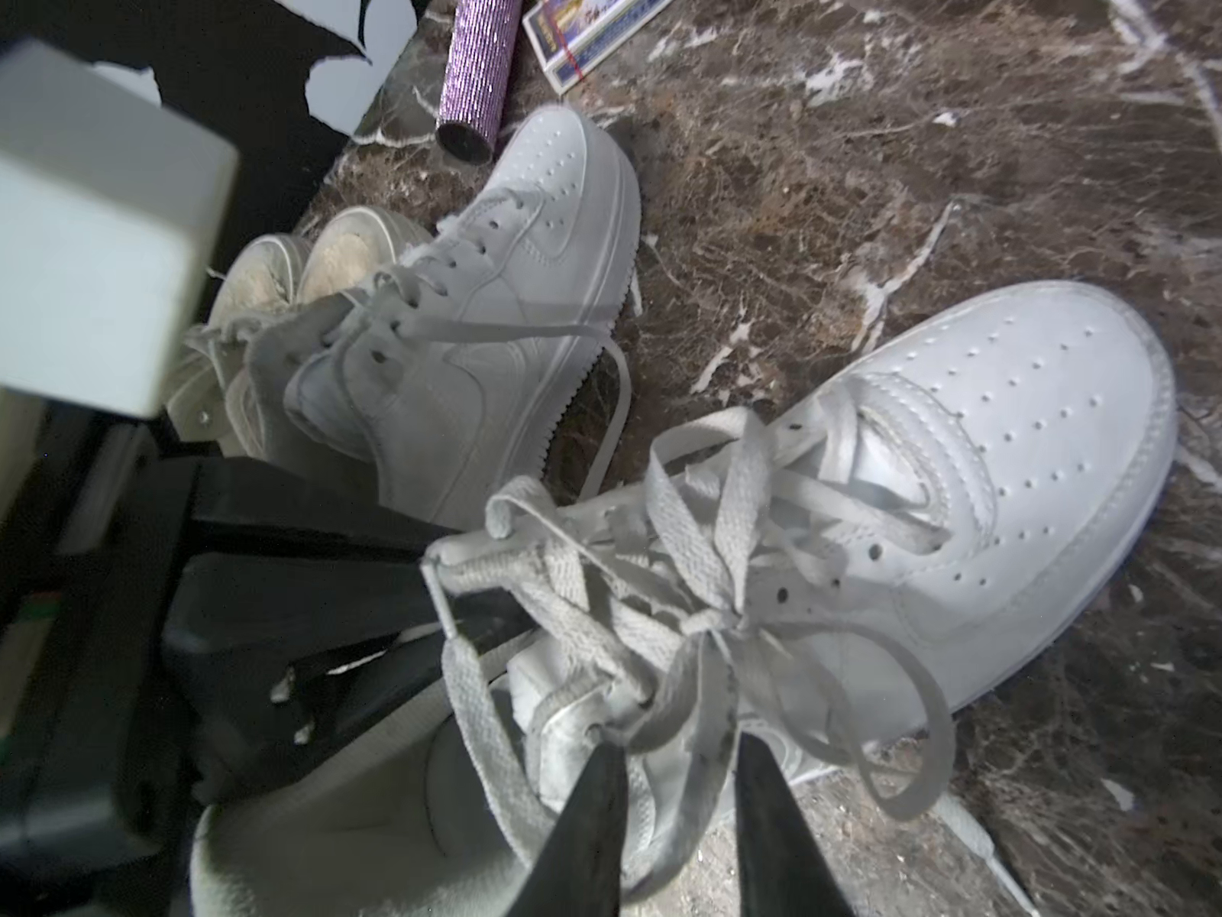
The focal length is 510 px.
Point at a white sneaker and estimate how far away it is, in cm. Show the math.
Position in the image: (803, 594)
Edges: (468, 745), (1168, 468)
Size in pixels = √((1168 - 468)² + (745 - 468)²) = 753 px
True size ≈ 18.5 cm
Depth = focal length · true size / size in pixels = 510 · 18.5 / 753 = 12.5 cm
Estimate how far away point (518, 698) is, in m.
0.13
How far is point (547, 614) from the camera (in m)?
0.11
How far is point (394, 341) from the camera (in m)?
0.18
